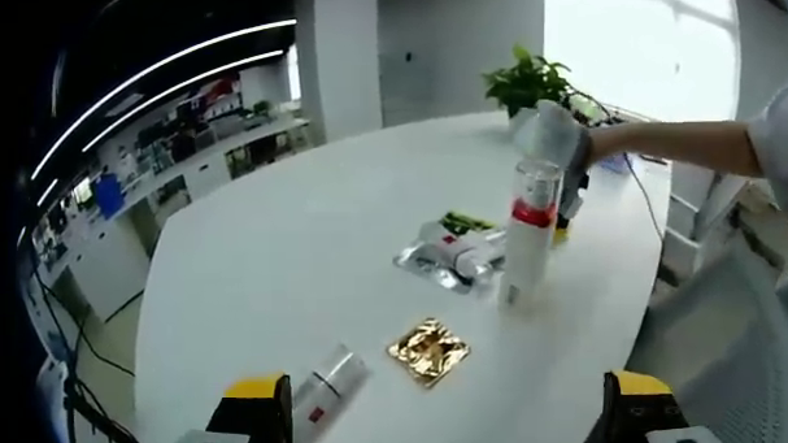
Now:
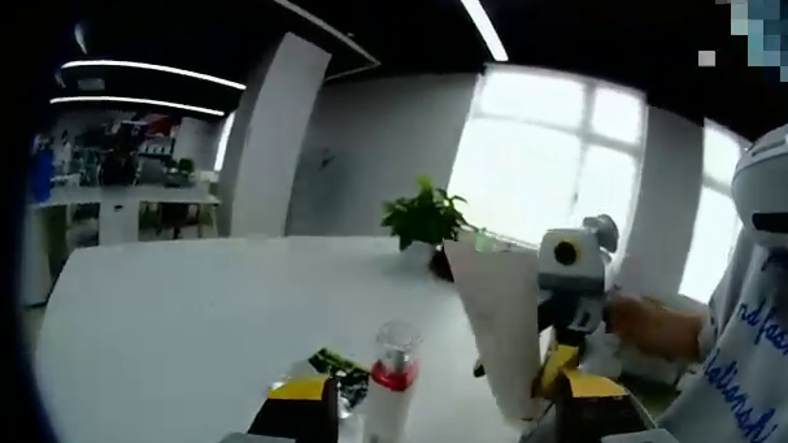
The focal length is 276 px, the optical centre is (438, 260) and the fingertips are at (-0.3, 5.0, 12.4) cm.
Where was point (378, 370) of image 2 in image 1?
[519, 207]
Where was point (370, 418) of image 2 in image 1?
[508, 270]
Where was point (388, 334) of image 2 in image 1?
[527, 166]
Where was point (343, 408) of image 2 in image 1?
[478, 264]
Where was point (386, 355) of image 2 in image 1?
[526, 189]
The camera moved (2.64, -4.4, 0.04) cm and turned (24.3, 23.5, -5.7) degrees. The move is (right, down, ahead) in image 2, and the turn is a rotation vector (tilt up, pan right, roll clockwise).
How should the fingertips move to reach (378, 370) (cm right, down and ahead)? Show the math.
Same point in image 1: (519, 207)
Lens distortion: too large to triangulate
Estimated depth ≈ 23.8 cm
Right of the camera ≈ -5.6 cm
Down from the camera ≈ 10.3 cm
From the fingertips = (right, down, depth) - fingertips = (-5.6, 10.3, 23.8) - (-0.3, 5.0, 12.4) = (-5.3, 5.3, 11.4) cm
Between the fingers? no
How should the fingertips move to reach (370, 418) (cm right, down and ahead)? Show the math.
Same point in image 1: (508, 270)
Lens distortion: too large to triangulate
Estimated depth ≈ 24.3 cm
Right of the camera ≈ -7.0 cm
Down from the camera ≈ 16.3 cm
From the fingertips = (right, down, depth) - fingertips = (-7.0, 16.3, 24.3) - (-0.3, 5.0, 12.4) = (-6.7, 11.3, 11.9) cm
Between the fingers? no
